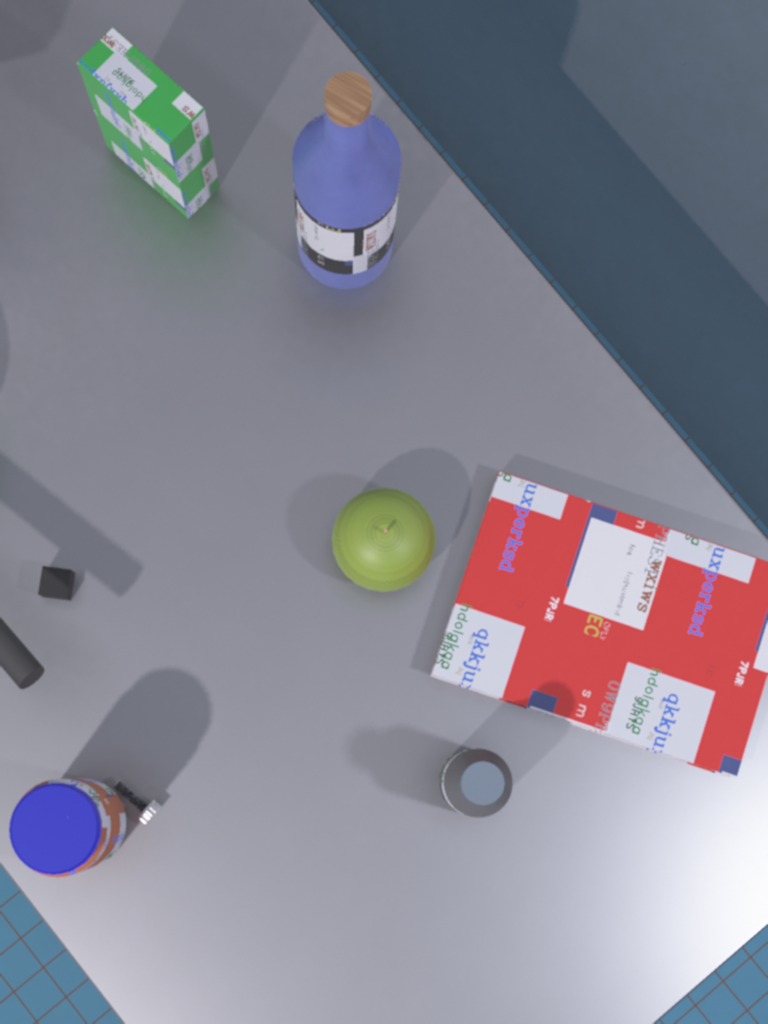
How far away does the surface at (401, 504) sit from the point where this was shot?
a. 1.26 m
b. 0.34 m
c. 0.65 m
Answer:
a.
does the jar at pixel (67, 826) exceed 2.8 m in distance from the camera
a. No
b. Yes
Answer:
a.
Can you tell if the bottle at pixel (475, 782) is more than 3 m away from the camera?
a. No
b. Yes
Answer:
a.
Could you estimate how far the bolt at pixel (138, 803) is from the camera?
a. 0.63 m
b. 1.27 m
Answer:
b.
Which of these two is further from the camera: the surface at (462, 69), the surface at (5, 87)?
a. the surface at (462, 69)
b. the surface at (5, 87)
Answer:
a.
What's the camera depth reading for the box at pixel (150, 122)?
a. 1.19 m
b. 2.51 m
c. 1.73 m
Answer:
a.
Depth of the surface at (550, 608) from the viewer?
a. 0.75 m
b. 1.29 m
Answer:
b.
